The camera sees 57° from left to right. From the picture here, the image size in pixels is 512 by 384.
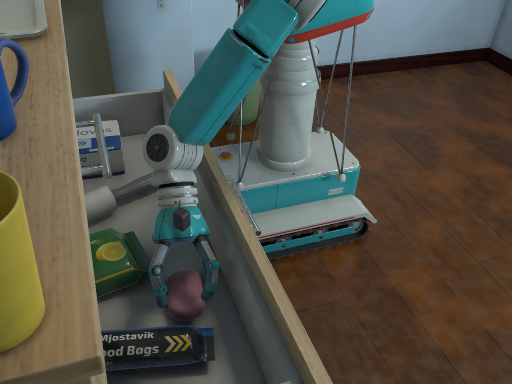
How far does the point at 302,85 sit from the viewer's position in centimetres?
128.4

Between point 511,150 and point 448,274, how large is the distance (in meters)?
0.903

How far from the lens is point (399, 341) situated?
4.167ft

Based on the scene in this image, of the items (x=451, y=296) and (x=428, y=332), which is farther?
(x=451, y=296)

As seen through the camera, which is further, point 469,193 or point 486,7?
point 486,7

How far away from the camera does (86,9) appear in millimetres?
1746

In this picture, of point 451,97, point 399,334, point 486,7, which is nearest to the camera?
point 399,334

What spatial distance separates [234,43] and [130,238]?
382mm

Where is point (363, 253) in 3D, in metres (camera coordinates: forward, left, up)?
(1.528, -0.345, -0.197)

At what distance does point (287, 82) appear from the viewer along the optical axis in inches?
50.92

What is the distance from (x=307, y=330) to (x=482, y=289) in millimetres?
565

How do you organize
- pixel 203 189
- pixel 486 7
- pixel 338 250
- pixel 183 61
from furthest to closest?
pixel 486 7
pixel 183 61
pixel 338 250
pixel 203 189

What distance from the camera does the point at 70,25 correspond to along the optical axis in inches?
69.28

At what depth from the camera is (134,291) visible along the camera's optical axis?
752 mm

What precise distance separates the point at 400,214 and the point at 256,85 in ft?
2.674

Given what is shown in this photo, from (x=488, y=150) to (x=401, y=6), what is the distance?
36.28 inches

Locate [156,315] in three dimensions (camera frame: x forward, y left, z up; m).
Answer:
(0.718, 0.150, -0.186)

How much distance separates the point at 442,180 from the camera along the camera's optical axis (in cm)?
186.9

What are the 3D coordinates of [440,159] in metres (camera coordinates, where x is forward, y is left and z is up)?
(1.989, -0.770, 0.136)

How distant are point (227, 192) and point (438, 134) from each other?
66.03 inches

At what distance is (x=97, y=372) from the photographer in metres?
0.316

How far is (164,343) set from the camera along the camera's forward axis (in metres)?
0.623

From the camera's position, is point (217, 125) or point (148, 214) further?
point (148, 214)
